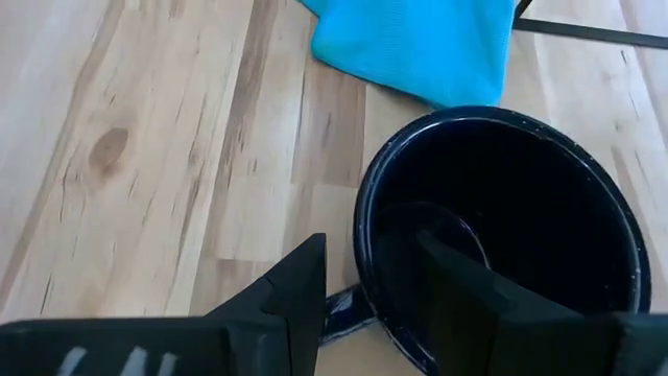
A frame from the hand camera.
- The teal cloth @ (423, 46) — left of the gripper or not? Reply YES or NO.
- NO
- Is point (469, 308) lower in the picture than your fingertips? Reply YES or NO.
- YES
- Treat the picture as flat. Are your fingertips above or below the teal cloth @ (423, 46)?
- below
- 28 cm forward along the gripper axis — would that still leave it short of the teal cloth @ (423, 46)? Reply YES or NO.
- NO
